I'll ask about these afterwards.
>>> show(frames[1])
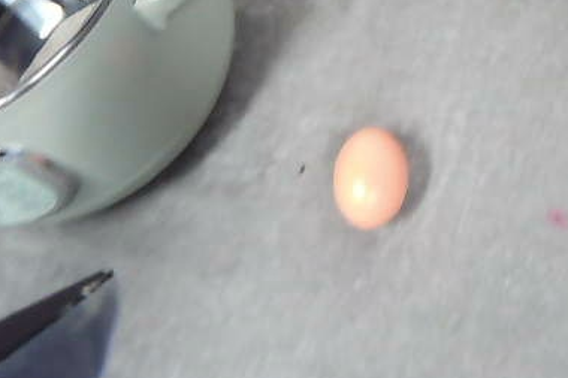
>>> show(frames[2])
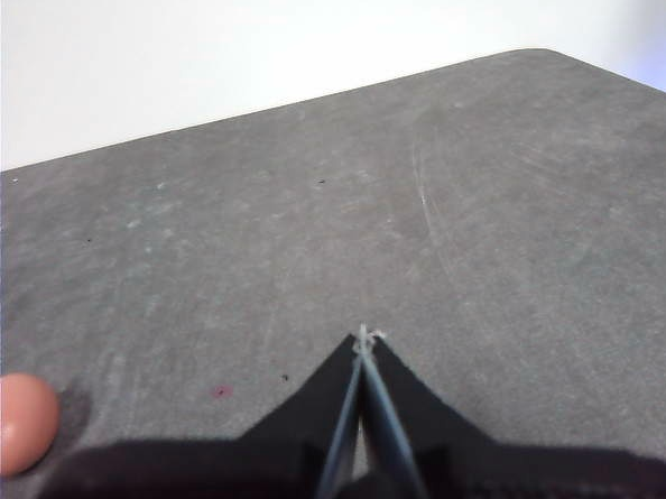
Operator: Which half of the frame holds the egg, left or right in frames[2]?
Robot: Left.
